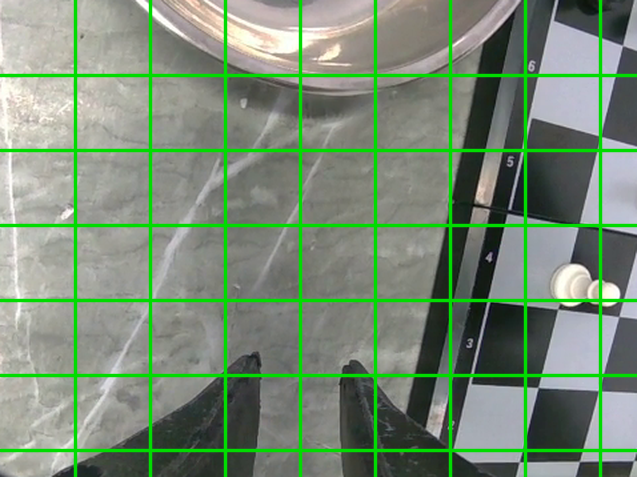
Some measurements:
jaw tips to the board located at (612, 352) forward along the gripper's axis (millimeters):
51
